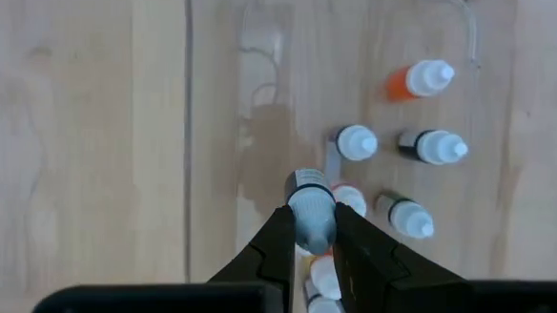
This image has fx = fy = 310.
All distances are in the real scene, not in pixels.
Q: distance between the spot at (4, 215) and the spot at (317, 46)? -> 0.212 m.
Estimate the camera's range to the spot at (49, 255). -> 0.187 m.
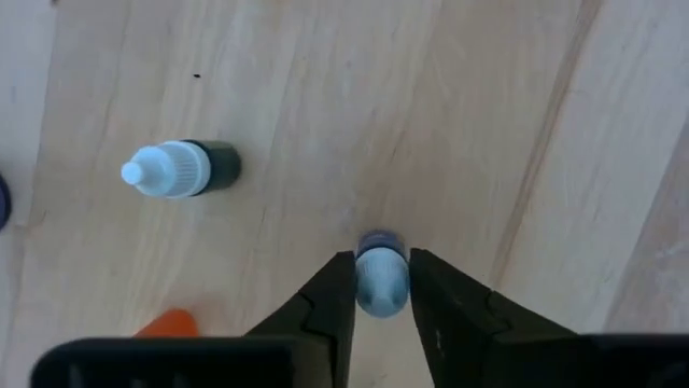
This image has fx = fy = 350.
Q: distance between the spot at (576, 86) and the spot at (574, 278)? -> 0.069 m.
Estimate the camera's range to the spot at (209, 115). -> 0.131 m.
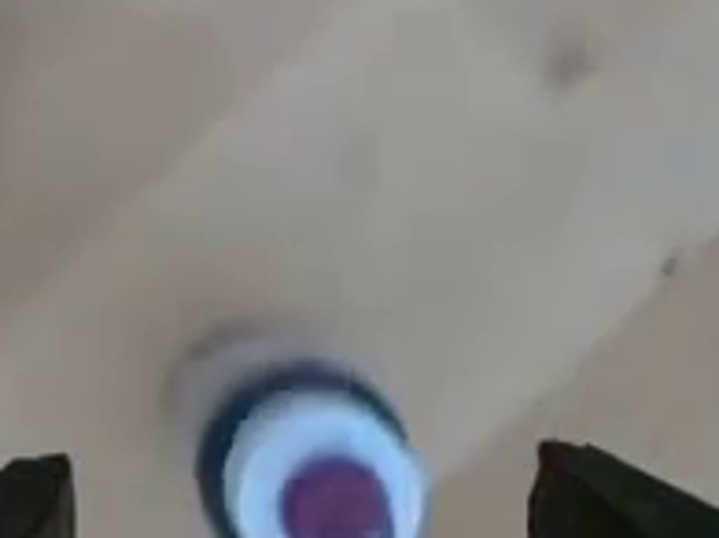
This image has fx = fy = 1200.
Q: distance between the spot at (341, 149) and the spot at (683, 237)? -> 0.080 m.
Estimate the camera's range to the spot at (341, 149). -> 0.264 m.
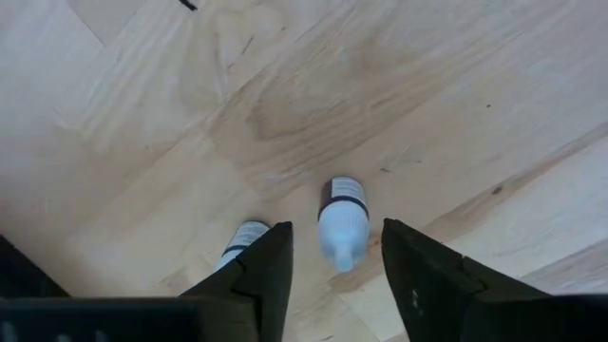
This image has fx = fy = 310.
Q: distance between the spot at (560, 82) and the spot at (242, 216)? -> 0.135 m.
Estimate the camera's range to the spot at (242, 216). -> 0.141 m.
